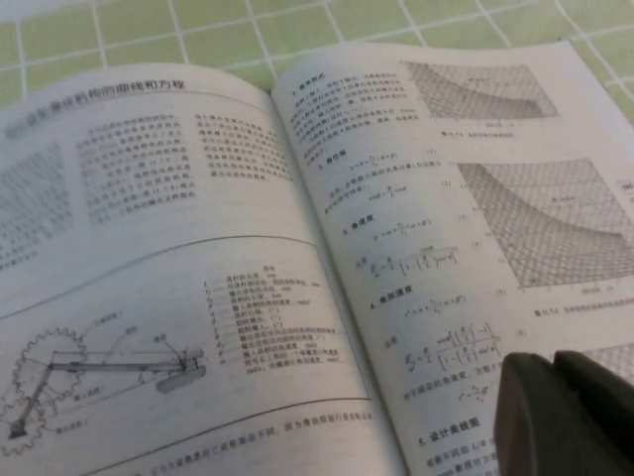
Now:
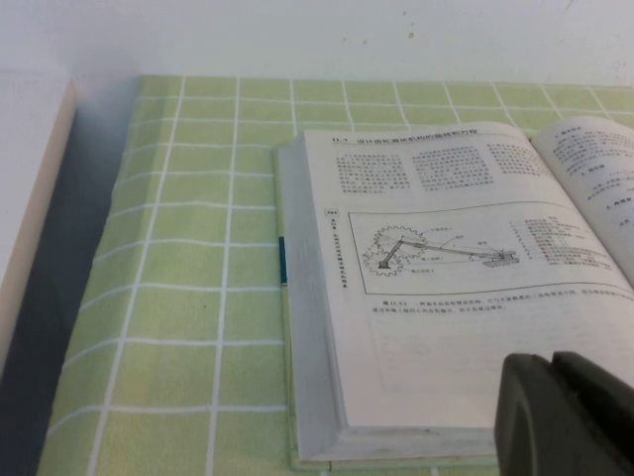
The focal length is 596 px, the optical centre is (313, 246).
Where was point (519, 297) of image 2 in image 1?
[190, 454]
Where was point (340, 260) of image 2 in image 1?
out of view
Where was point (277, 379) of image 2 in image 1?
out of view
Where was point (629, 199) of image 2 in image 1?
[370, 218]
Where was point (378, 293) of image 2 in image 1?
out of view
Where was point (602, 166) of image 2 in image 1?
[343, 152]
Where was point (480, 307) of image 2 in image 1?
out of view
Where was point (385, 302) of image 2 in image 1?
out of view
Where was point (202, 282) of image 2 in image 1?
out of view
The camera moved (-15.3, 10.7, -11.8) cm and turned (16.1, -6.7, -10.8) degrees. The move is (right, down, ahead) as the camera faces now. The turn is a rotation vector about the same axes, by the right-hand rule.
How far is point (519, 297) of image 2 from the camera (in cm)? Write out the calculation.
Same point in image 1: (190, 454)
Lens distortion: small
With the camera's turn undone = (190, 454) rotated by (-16.1, 6.7, 10.8) degrees = (190, 634)
Parallax in y = 634 - 297 = 337 px
Pixels from centre = 634 - 246 = 388 px
Depth = (focal length × move down - pixels from centre × move ahead) / parallax = (596 × 10.7 - 388 × (-11.8)) / 337 = (6377.2 - (-4578.4)) / 337 = 10955.6 / 337 = 32.5 cm
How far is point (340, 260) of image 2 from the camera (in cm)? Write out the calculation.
Same point in image 1: out of view, so can't triangulate
Depth ≈ 34.3 cm
